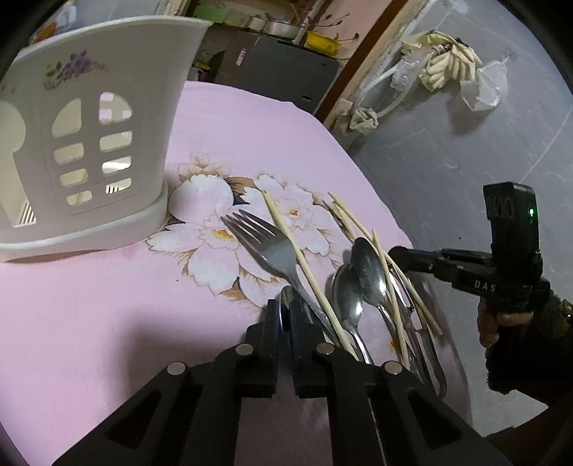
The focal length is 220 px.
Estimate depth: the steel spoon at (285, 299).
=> Approximately 0.127 m.
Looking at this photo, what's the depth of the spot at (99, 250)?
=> Approximately 0.104 m.
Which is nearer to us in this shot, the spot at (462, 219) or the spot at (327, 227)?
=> The spot at (327, 227).
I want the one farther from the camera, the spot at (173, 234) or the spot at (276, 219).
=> The spot at (276, 219).
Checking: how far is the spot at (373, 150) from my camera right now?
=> Approximately 0.779 m.
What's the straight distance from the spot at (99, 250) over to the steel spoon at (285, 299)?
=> Approximately 0.124 m.
